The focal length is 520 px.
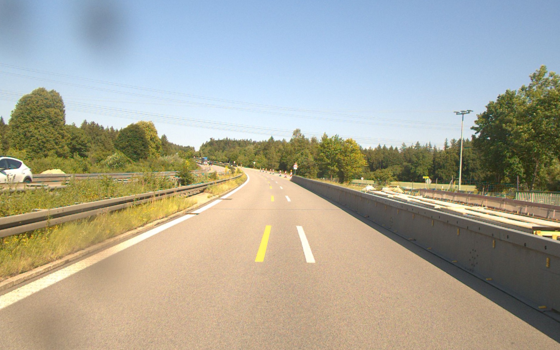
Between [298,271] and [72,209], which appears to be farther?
[72,209]

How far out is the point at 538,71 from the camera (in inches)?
2378

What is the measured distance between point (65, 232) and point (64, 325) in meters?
4.49

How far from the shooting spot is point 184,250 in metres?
10.1

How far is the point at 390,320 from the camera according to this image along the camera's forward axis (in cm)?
538

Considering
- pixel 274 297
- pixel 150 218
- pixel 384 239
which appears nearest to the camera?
pixel 274 297

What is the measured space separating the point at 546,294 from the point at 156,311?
439cm

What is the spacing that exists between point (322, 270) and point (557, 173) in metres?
61.7

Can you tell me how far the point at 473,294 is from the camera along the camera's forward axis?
21.1ft

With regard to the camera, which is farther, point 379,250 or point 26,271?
point 379,250

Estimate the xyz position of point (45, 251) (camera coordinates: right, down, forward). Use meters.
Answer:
(-3.72, 1.15, 8.29)

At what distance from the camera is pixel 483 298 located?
20.9ft

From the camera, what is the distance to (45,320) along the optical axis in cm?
537

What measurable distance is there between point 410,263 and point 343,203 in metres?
15.4

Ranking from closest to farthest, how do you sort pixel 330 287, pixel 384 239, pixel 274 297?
pixel 274 297 → pixel 330 287 → pixel 384 239

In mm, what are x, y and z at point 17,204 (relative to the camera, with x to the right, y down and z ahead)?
(-4518, 485, 9027)

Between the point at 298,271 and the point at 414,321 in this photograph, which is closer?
the point at 414,321

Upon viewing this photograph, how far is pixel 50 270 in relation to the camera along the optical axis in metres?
7.84

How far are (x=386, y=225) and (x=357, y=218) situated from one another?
2.25m

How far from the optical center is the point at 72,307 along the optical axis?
581cm

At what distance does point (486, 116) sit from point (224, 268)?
66801 mm

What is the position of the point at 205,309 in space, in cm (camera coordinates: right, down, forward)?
(-83, 143, 581)

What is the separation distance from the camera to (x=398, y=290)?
671 centimetres
